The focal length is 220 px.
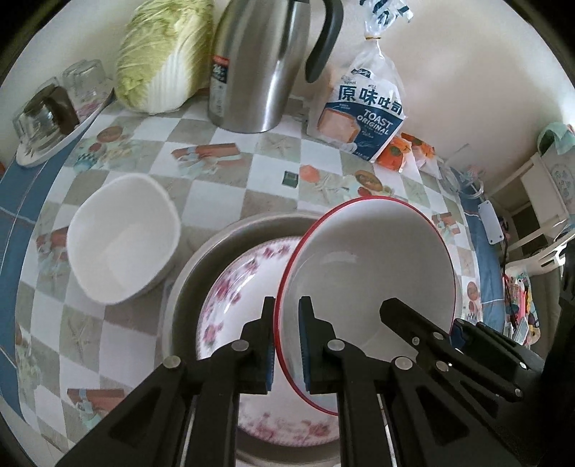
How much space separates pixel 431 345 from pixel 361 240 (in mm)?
81

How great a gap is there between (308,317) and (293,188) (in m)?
0.21

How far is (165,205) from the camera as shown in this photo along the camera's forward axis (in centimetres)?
16.2

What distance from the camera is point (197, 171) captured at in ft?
0.81

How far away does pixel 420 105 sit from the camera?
0.34 metres

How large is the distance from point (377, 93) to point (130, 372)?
16.99 inches

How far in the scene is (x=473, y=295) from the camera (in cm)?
31.2

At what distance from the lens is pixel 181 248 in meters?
0.21

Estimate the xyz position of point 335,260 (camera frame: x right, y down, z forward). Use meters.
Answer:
(0.033, 0.009, 0.150)

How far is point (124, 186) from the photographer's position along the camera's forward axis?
16.1 cm

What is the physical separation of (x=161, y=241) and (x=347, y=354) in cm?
21.2

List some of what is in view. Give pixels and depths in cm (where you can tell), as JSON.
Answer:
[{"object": "pink-flowered plate", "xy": [237, 298], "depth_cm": 17.6}, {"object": "red-rimmed white bowl", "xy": [363, 266], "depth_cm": 15.1}, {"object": "grey metal basin", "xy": [208, 259], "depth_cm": 16.6}, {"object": "Chinese cabbage", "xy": [162, 54]}, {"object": "tray", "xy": [39, 157]}, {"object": "steel thermos jug", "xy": [262, 61], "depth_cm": 19.5}]

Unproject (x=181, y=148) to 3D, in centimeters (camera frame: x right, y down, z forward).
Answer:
(-14.4, -13.5, 25.5)

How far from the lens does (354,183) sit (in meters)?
0.31

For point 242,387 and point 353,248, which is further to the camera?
point 353,248

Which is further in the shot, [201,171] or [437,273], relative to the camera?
[201,171]

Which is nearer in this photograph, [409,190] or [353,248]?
[353,248]

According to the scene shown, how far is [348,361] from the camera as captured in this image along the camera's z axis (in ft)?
0.22
